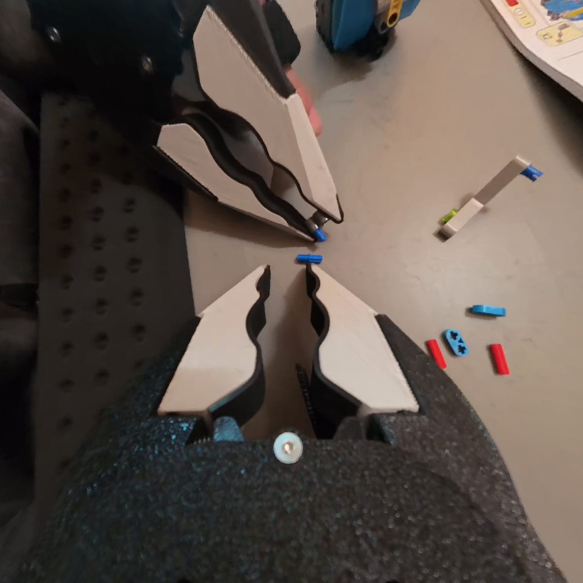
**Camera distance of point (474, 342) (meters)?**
About 0.137 meters

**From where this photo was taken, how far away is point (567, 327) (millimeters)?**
About 132 millimeters

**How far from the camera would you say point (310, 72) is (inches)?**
About 7.5 inches

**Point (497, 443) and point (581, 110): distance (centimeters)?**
About 21.0 centimeters

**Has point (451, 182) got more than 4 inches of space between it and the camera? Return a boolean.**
True

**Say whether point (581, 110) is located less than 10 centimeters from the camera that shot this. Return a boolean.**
False

